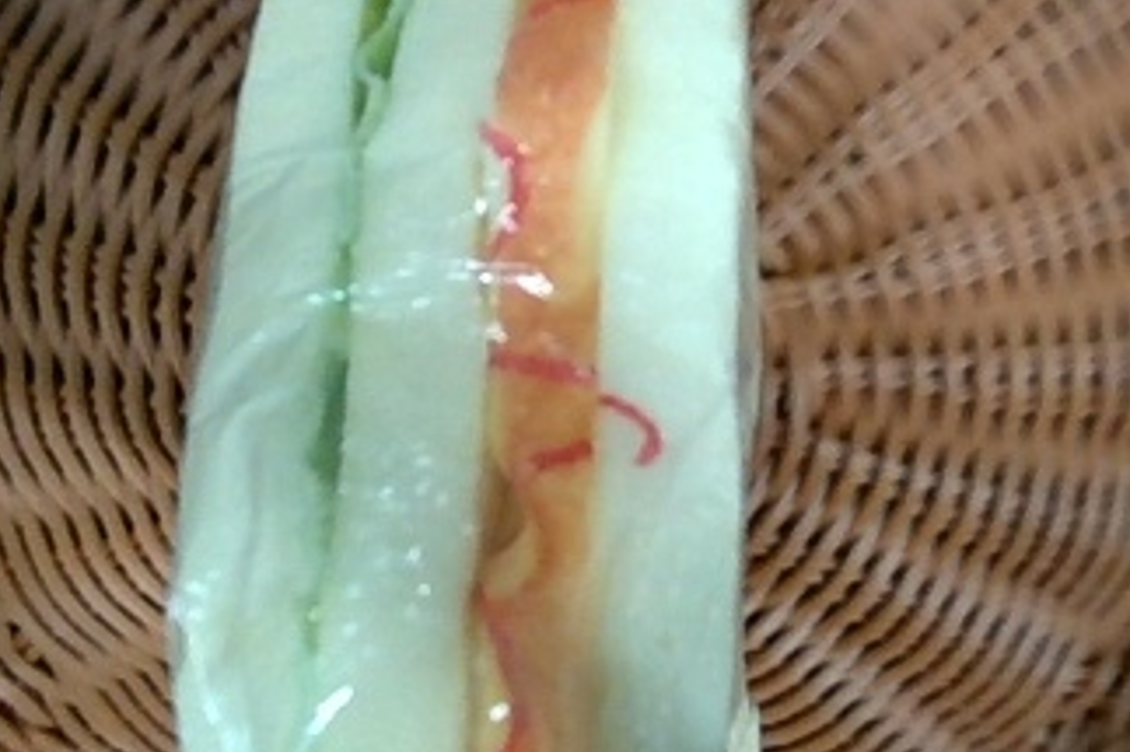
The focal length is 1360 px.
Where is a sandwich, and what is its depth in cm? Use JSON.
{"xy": [460, 697], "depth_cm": 10.9}
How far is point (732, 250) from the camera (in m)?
0.126
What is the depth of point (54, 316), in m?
0.210
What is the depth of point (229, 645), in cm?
11.1
